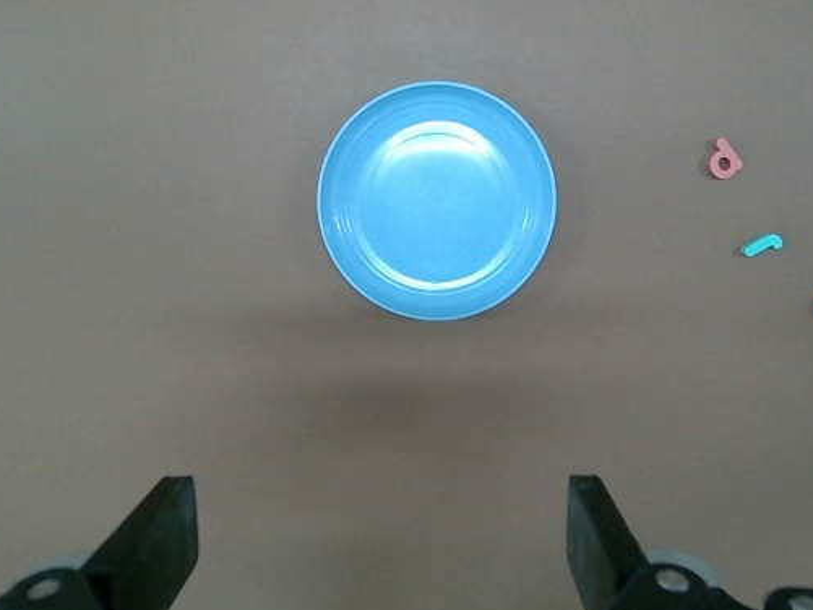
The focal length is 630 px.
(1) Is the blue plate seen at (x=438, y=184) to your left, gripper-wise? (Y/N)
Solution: N.
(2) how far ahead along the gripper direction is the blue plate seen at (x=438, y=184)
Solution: Approx. 0.383 metres.
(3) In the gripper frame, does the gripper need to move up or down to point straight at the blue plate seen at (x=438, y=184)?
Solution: Up.
